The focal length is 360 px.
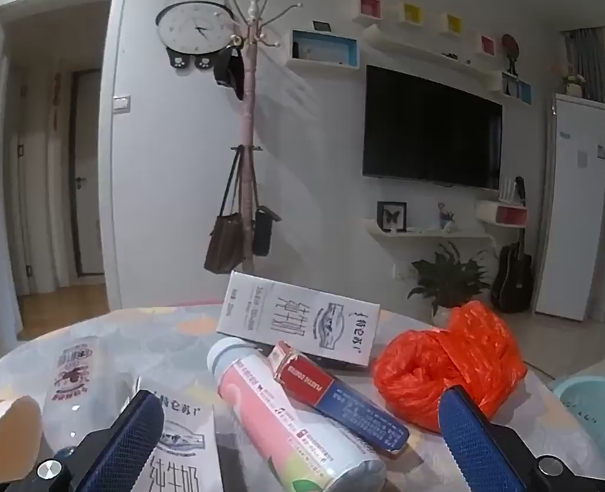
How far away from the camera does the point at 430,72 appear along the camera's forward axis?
1.918 m

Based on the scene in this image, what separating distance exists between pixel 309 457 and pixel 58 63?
3.489m

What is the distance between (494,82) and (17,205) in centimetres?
380.1

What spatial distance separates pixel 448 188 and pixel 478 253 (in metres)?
0.539

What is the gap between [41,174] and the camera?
246.7cm

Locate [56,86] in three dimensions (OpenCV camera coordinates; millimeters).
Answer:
(-2092, -1464, 2365)

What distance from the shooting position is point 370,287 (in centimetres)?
208.4

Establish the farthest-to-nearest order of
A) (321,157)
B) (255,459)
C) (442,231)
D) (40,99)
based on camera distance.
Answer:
1. (40,99)
2. (442,231)
3. (321,157)
4. (255,459)

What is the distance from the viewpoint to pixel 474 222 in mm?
2240

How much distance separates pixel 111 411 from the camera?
18.7cm

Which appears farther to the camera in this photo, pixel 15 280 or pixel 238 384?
pixel 15 280

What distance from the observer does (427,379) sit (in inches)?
9.04

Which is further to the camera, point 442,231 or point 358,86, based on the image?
point 442,231

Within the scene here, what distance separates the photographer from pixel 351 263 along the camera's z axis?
6.630ft

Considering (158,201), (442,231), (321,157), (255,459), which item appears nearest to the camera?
(255,459)

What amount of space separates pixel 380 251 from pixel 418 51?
3.997ft

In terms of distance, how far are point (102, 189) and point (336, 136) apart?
1.210 m

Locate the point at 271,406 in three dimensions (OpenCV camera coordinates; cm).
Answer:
(-1.8, 9.0, 18.9)

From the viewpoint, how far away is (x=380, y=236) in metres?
2.040

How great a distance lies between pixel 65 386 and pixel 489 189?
2.521 meters

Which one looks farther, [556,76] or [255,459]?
[556,76]

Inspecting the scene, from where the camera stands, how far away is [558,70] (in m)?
2.273

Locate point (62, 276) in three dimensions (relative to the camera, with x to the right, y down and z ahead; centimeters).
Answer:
(-218.0, 20.3, 274.8)
